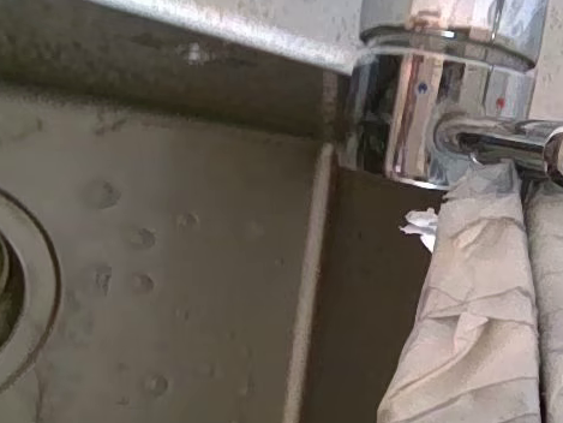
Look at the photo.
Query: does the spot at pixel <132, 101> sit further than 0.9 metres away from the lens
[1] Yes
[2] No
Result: 2
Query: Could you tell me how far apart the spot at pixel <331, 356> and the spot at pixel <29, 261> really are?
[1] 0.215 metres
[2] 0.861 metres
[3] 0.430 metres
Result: 1
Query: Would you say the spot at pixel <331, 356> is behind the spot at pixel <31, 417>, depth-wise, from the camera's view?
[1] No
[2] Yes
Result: 2
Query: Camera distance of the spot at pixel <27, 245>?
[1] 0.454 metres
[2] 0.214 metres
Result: 1
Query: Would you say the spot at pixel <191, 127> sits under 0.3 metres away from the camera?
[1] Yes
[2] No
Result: 2
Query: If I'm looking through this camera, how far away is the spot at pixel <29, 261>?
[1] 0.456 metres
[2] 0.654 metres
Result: 1
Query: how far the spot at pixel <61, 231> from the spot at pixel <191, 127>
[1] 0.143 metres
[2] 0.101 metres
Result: 2
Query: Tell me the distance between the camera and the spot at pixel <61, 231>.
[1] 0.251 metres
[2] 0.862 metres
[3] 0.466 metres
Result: 3
